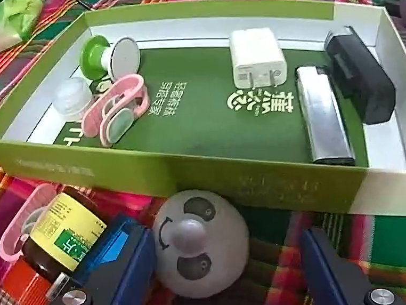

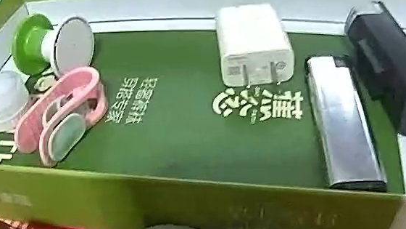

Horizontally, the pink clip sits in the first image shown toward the left.
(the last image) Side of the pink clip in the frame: left.
